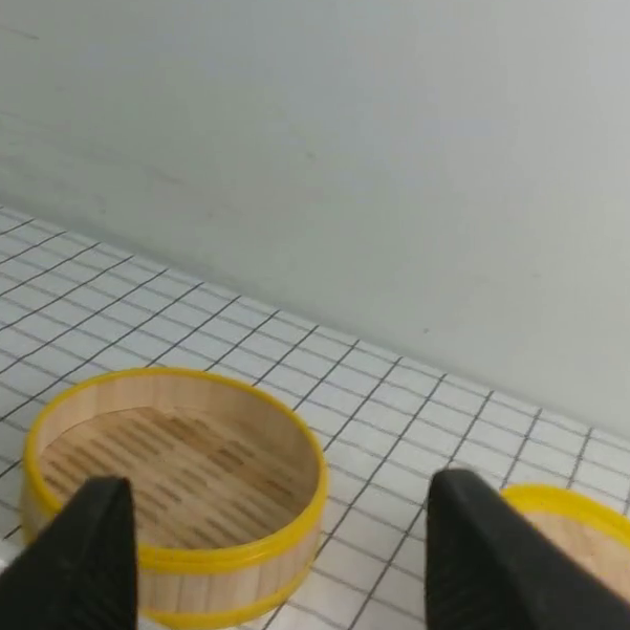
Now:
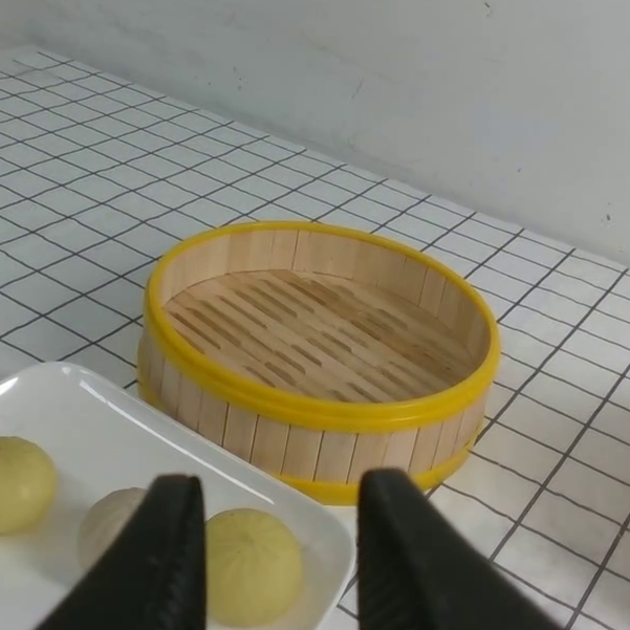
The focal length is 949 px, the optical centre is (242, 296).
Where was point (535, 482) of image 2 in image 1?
[363, 592]
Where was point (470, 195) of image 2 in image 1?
[313, 307]
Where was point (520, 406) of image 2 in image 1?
[352, 519]
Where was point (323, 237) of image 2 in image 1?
[179, 379]
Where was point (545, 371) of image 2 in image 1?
[374, 483]
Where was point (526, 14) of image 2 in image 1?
[346, 163]
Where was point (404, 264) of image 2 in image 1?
[249, 401]
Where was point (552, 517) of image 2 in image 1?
[377, 623]
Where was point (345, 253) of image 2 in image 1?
[200, 391]
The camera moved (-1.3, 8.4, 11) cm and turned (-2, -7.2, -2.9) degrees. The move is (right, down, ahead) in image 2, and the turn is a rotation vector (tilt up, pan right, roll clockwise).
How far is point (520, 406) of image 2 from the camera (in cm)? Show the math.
In image 1: (352, 519)
Lens distortion: small
Corrected for the turn = (352, 519) rotated by (2, 7.2, 2.9) degrees = (463, 497)
Parallax in y = 497 - 406 = 91 px
Pixels from centre = 497 - 296 = 201 px
Depth = (focal length · move down - pixels from centre · move ahead) / parallax = (949 · 8.4 - 201 · 11) / 91 = (7971.6 - 2211) / 91 = 5760.6 / 91 = 63.3 cm
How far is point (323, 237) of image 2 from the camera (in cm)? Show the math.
In image 1: (179, 379)
Lens distortion: small
Corrected for the turn = (179, 379) rotated by (2, 7.2, 2.9) degrees = (295, 345)
Parallax in y = 345 - 237 = 108 px
Pixels from centre = 345 - 296 = 49 px
Depth = (focal length · move down - pixels from centre · move ahead) / parallax = (949 · 8.4 - 49 · 11) / 108 = (7971.6 - 539) / 108 = 7432.6 / 108 = 68.8 cm
